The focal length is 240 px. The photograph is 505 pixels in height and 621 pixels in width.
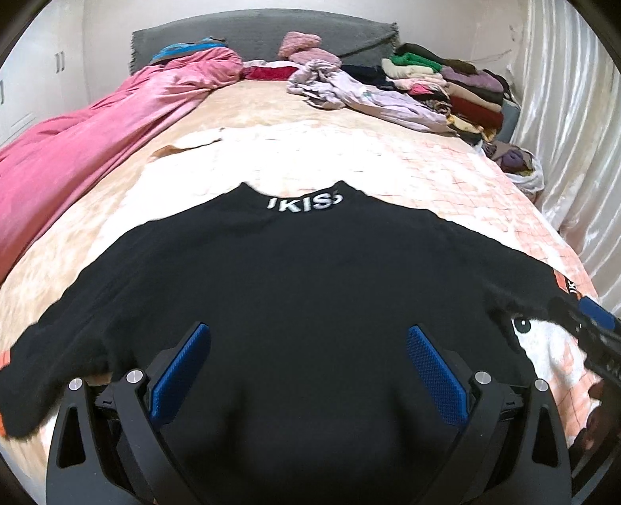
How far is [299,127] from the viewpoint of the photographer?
20.83 inches

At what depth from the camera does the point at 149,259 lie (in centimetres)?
20.6

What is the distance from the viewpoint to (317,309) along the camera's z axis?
0.201 meters

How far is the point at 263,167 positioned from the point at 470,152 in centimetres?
70.6

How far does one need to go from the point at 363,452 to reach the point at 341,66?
190.8 centimetres

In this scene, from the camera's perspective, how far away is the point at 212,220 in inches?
9.80

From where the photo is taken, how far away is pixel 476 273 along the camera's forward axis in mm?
246

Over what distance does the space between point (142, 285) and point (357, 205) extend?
10.17 inches

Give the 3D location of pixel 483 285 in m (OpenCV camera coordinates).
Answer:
(0.201, 0.037, 0.229)

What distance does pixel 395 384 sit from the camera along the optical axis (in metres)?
0.158

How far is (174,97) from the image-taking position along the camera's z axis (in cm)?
58.6

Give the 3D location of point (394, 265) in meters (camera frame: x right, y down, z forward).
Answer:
(0.087, 0.013, 0.242)

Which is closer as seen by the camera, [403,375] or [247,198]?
[403,375]

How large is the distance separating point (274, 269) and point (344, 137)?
15.97 inches

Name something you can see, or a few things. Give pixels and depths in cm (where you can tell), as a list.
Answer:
- grey headboard (263, 32)
- black long-sleeved sweater (303, 283): 21.7 cm
- white curtain (580, 155)
- pink quilt (85, 143)

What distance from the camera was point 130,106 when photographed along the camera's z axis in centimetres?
43.7

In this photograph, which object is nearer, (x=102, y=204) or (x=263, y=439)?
(x=263, y=439)

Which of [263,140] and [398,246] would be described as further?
[263,140]
